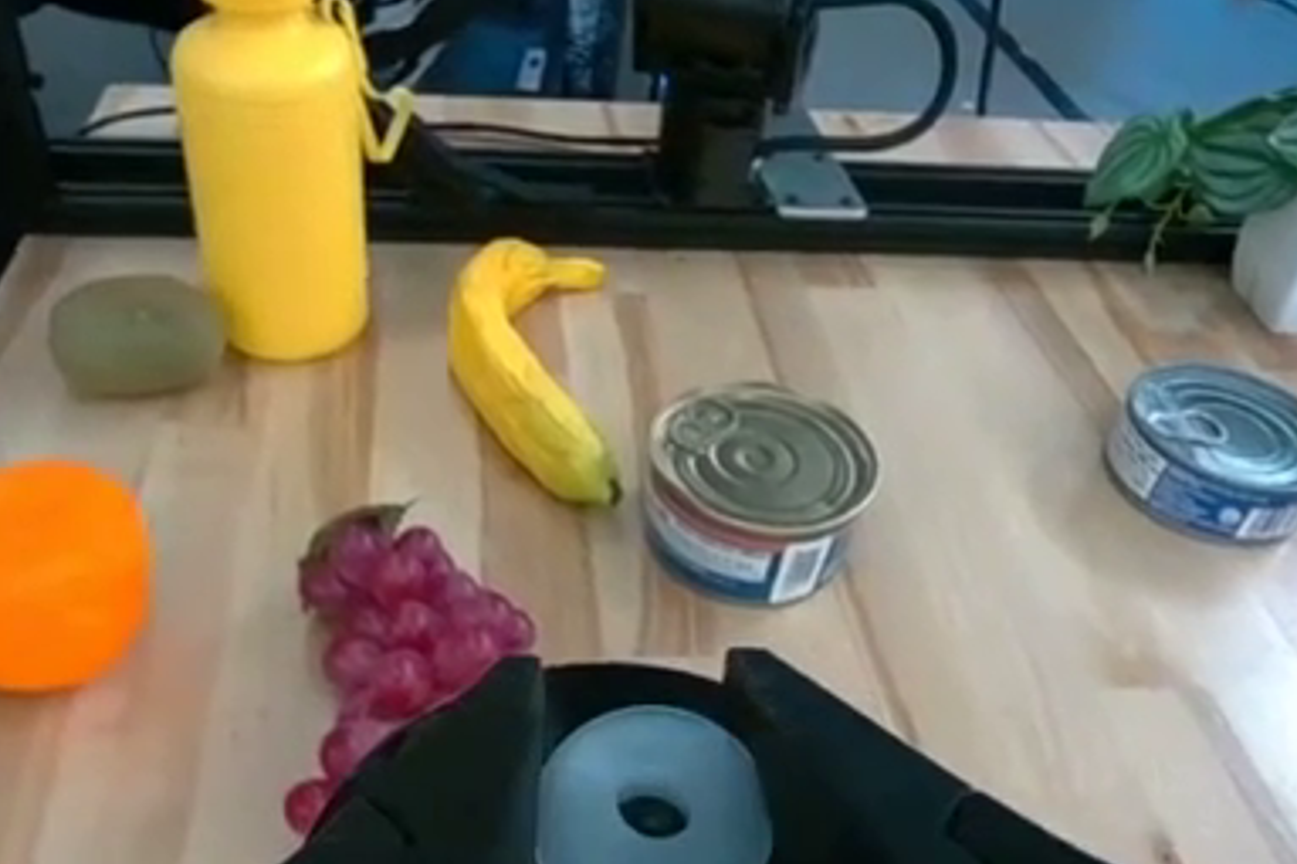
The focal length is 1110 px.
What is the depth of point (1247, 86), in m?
3.113
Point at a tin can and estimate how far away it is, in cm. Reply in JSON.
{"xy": [763, 486], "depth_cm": 39.8}
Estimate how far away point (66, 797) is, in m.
0.335
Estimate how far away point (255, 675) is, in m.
0.374
